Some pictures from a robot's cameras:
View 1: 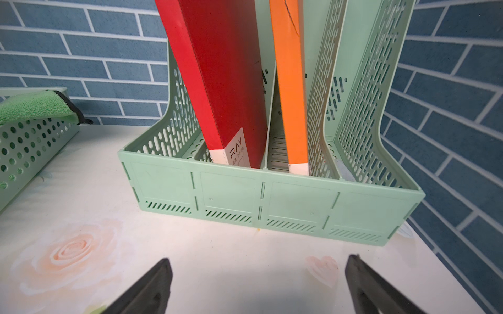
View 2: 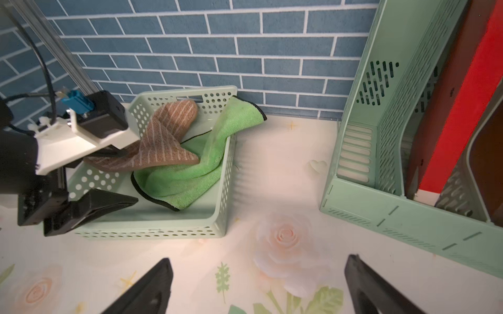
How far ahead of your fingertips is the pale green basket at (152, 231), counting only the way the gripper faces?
Roughly 4.9 inches ahead of the tips.
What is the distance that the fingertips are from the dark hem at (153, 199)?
Around 11.7 inches to the dark hem at (153, 199).
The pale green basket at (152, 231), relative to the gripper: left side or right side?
Left, judging by the image.
